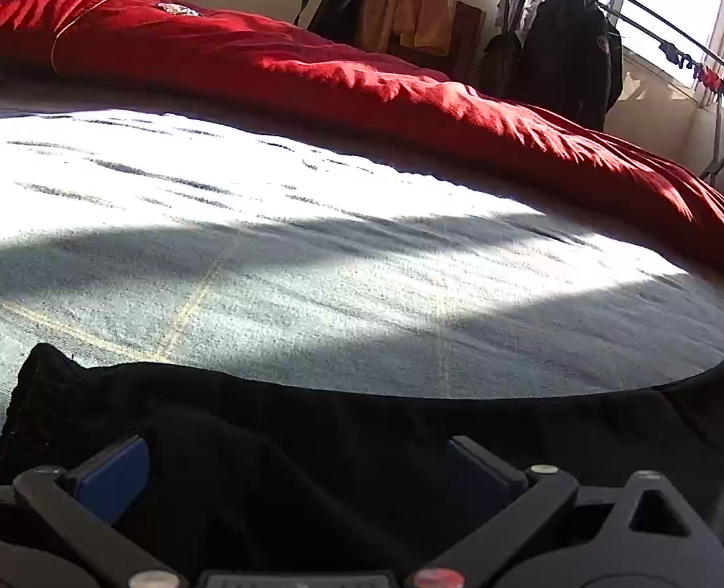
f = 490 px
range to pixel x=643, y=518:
8.0 centimetres
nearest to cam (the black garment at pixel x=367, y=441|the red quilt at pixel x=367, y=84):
the black garment
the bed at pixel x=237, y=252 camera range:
33.8 centimetres
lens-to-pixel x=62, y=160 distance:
40.0 centimetres
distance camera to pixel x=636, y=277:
59.4 centimetres
